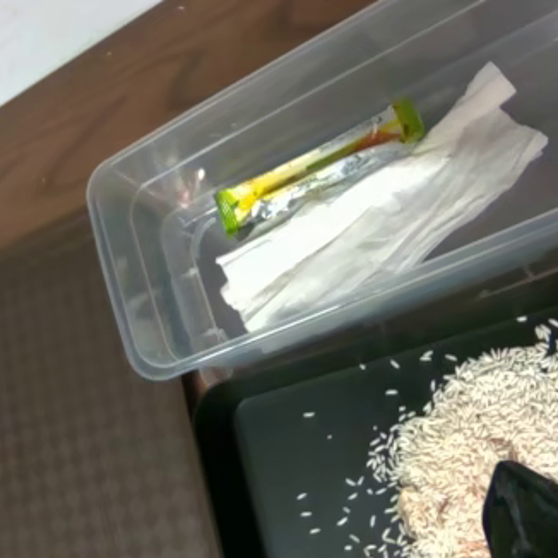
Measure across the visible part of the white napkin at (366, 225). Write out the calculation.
Actual span ~ 19.4 cm
Edge pixels: (241, 316), (512, 120)
Span in pixels = sqrt((512 - 241)**2 + (316 - 120)**2) = 334 px
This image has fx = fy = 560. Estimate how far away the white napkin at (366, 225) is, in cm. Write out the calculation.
Distance = focal length * actual span / span in pixels = 560 * 19.4 / 334 = 32.5 cm
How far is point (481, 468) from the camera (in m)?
0.30
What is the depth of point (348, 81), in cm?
34.5
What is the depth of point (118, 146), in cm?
44.9
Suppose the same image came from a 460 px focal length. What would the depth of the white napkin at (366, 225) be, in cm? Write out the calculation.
Distance = focal length * actual span / span in pixels = 460 * 19.4 / 334 = 26.7 cm
